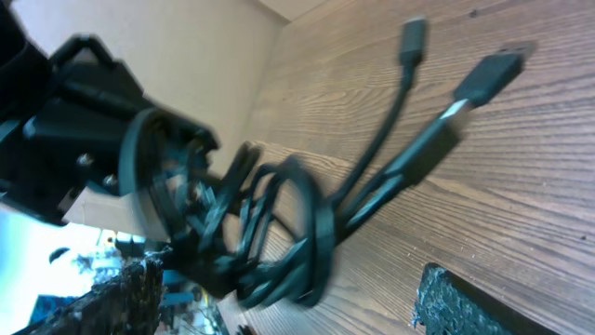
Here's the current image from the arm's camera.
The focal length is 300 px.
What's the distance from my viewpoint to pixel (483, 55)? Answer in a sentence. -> It's about 0.341 m away.
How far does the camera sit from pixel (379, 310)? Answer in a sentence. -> It's about 0.357 m away.
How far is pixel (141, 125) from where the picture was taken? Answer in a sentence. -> It's 0.109 m away.
